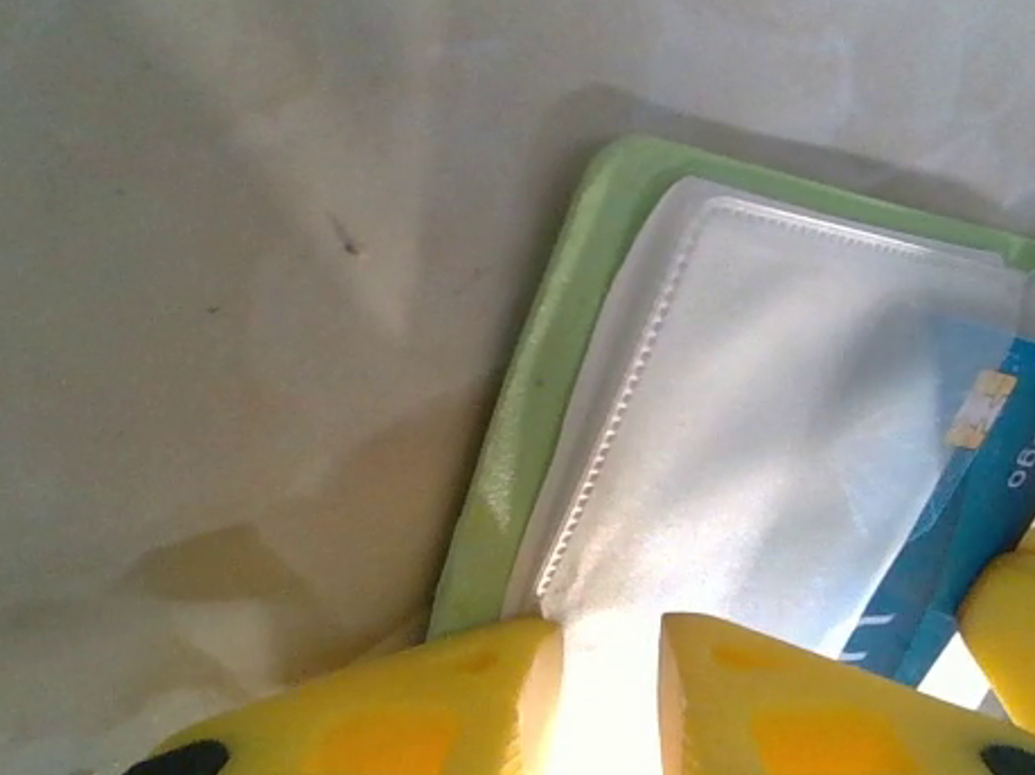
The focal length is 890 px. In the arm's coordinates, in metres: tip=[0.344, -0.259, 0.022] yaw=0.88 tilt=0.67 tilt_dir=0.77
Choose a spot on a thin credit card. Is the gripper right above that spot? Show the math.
Thin credit card: at (1029, 413)
Going straight down, the gripper lands at: (589, 644)
Offset right in the image ~ 0.067 m
Offset up in the image ~ 0.007 m
Image right, in the arm's axes = (cos(yaw), sin(yaw)) = (cos(0.88), sin(0.88)) = (0.637, 0.771)
Image up, in the arm's axes = (-sin(yaw), cos(yaw)) = (-0.771, 0.637)
Move = offset right * image right + offset up * image up = 0.067 * (0.637, 0.771) + 0.007 * (-0.771, 0.637) = (0.037, 0.056) m
Target = tip + move = (0.344, -0.259) + (0.037, 0.056) = (0.381, -0.203) m
Length of the move = sqrt(0.037**2 + 0.056**2) = 0.067 m
Lined up (within 0.02 m)? 0.067 >= 0.02, so no
